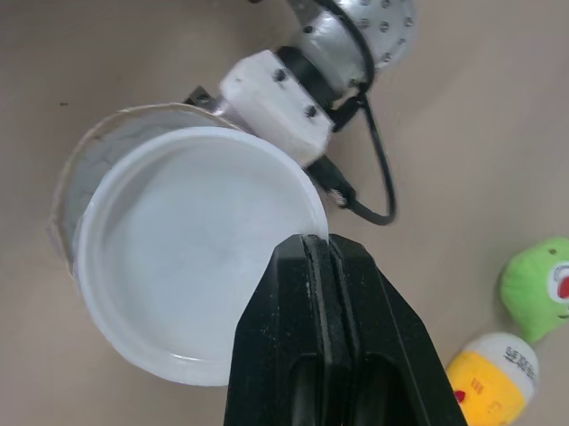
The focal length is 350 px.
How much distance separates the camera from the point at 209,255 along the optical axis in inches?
4.33

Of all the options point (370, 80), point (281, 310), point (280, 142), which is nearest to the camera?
point (281, 310)

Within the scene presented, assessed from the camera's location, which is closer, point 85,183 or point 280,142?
point 85,183

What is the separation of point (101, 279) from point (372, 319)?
74mm

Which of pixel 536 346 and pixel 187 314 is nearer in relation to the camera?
pixel 187 314

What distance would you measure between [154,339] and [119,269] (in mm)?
22

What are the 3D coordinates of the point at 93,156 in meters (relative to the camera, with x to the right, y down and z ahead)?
(-0.057, -0.017, 0.105)

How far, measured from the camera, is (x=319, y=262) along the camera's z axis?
0.246ft

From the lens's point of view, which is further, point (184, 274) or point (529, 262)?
point (529, 262)

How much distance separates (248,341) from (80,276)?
0.056m

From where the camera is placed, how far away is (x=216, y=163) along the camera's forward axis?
0.100 metres

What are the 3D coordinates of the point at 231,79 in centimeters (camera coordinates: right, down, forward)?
(-2.1, -5.3, 14.0)

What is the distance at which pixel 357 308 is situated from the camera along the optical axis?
6.3cm

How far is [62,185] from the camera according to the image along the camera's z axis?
99 mm

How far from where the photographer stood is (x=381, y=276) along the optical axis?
0.073m

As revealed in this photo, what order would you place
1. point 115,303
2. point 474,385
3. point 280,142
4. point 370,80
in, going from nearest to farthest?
point 115,303, point 280,142, point 370,80, point 474,385

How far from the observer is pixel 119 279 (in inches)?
3.93

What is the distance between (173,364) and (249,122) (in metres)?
0.092

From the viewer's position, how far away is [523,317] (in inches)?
13.42

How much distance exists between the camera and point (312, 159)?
5.98 inches

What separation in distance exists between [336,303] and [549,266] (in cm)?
35.9

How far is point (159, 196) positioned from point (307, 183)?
0.043m

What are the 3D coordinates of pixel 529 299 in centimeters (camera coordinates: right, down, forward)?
(23.4, 8.2, 33.1)
